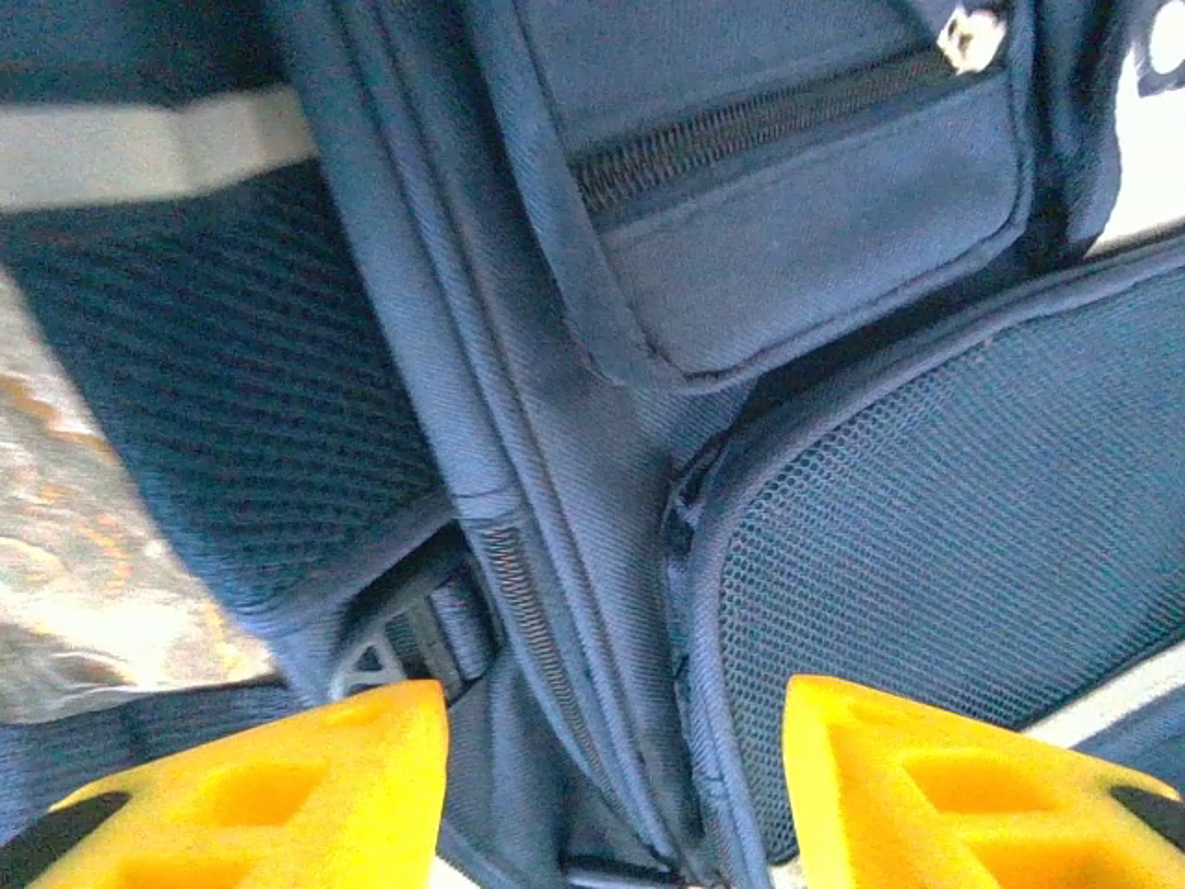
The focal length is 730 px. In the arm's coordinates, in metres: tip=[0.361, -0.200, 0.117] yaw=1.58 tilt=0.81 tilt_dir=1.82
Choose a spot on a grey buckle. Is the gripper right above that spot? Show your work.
Grey buckle: at (417, 641)
Going straight down, the gripper lands at: (388, 580)
Offset right in the picture: about 0.005 m
Offset up in the picture: about -0.015 m
Picture right, in the arm's axes = (cos(yaw), sin(yaw)) = (cos(1.58), sin(1.58)) = (-0.009, 1.000)
Picture up, in the arm's axes = (-sin(yaw), cos(yaw)) = (-1.000, -0.009)
Move = offset right * picture right + offset up * picture up = 0.005 * (-0.009, 1.000) + (-0.015) * (-1.000, -0.009) = (0.015, 0.005) m
Goal = tip + move = (0.361, -0.200) + (0.015, 0.005) = (0.376, -0.195) m
Length of the move = sqrt(0.015^2 + 0.005^2) = 0.016 m
Lined up (within 0.02 m)? 0.016 < 0.02, so yes
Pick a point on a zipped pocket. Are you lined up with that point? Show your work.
Zipped pocket: at (795, 167)
Going straight down, the gripper lands at: (388, 580)
Offset right in the picture: about 0.063 m
Offset up in the picture: about 0.071 m
Picture right, in the arm's axes = (cos(yaw), sin(yaw)) = (cos(1.58), sin(1.58)) = (-0.009, 1.000)
Picture up, in the arm's axes = (-sin(yaw), cos(yaw)) = (-1.000, -0.009)
Move = offset right * picture right + offset up * picture up = 0.063 * (-0.009, 1.000) + 0.071 * (-1.000, -0.009) = (-0.072, 0.062) m
Goal = tip + move = (0.361, -0.200) + (-0.072, 0.062) = (0.289, -0.138) m
Length of the move = sqrt((-0.072)^2 + 0.062^2) = 0.095 m
Lined up (within 0.02 m)? 0.095 >= 0.02, so no
